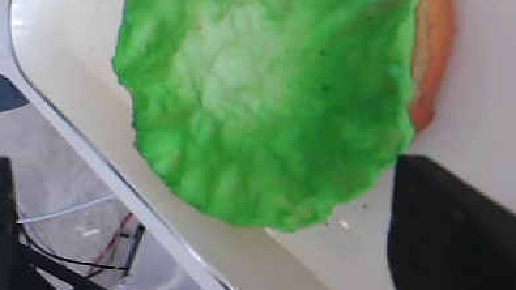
- the bright green lettuce L/R: right
